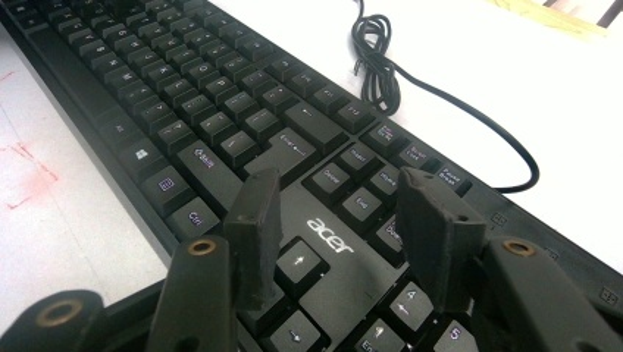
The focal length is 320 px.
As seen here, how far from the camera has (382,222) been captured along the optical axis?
0.14 meters

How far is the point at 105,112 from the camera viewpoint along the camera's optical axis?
171 millimetres

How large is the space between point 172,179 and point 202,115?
0.04 meters

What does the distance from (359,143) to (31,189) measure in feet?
0.55

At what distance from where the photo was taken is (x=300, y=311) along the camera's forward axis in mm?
115

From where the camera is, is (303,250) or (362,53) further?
(362,53)

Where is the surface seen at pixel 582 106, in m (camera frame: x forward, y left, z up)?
(0.227, -0.196, 0.051)

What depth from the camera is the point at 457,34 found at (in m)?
0.28

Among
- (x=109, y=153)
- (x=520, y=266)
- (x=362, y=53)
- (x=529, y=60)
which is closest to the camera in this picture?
(x=520, y=266)

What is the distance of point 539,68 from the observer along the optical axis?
0.831 ft

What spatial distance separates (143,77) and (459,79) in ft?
0.71

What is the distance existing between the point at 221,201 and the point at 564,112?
0.784 feet

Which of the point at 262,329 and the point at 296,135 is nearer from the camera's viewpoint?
the point at 262,329

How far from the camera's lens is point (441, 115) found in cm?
20.9

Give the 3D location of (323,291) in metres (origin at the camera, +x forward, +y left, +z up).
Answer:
(0.122, -0.005, -0.044)

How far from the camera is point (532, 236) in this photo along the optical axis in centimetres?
13.7

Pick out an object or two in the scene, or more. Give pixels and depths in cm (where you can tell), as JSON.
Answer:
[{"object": "cable", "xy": [382, 72]}, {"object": "Acer logo", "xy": [331, 233], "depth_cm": 13.6}, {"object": "faint red stain", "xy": [34, 179], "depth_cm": 16.6}]

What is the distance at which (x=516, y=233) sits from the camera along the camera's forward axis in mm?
136
